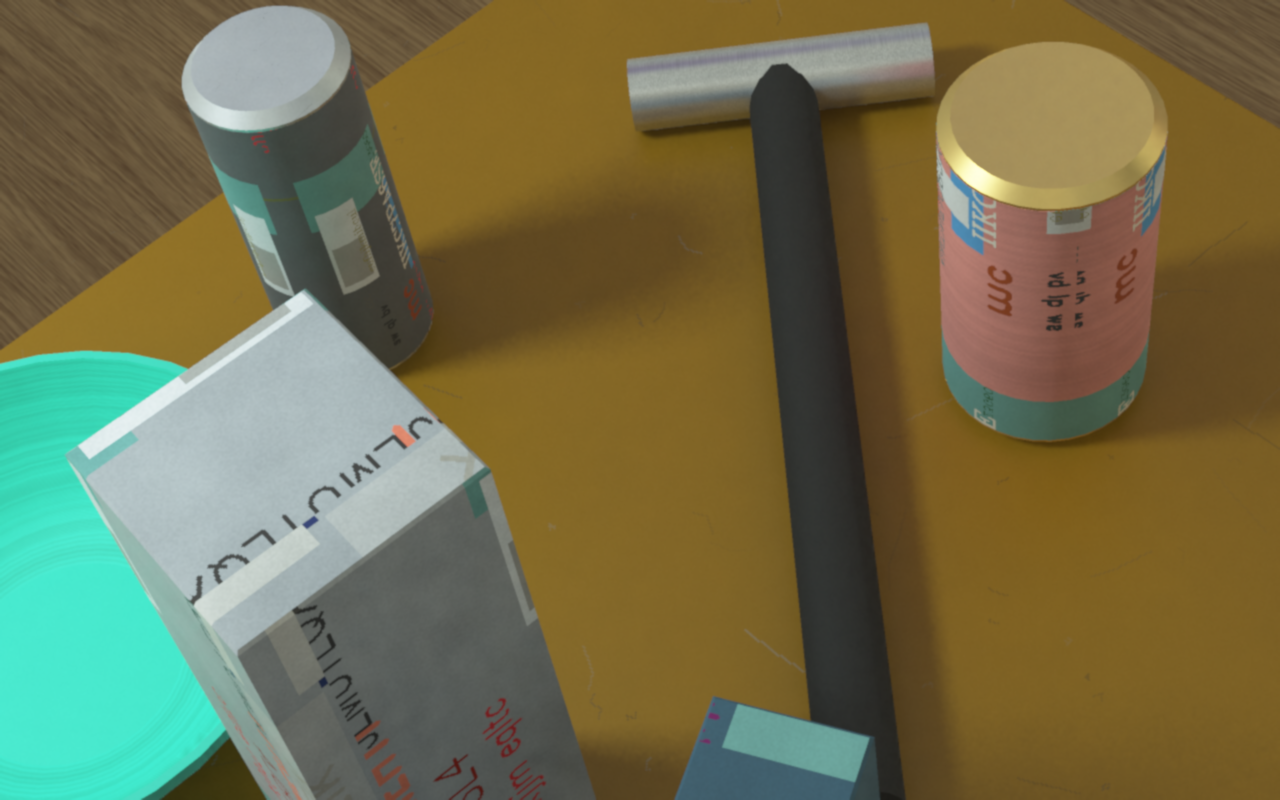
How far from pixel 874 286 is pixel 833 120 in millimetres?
81

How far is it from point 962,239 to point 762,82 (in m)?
0.17

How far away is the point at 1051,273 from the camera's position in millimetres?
643

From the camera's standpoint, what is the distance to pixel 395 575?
46.9 cm

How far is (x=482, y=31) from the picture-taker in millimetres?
864

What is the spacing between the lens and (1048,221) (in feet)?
2.05

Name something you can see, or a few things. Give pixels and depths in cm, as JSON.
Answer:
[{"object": "can", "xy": [1048, 237], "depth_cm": 63.1}]

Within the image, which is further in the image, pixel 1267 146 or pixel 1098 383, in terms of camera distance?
pixel 1267 146

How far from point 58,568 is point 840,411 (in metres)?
0.26

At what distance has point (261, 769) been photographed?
573mm

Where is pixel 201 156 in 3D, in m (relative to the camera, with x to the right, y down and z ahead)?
(-0.433, -0.241, 2.180)

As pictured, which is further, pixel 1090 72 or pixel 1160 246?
pixel 1160 246

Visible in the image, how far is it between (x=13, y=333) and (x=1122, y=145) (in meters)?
1.62

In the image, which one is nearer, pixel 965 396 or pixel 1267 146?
pixel 965 396

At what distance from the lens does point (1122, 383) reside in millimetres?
700

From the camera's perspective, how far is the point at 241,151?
2.204 feet

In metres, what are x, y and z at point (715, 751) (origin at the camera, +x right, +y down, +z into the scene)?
(0.016, 0.075, 0.472)

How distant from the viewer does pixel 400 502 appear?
466 mm
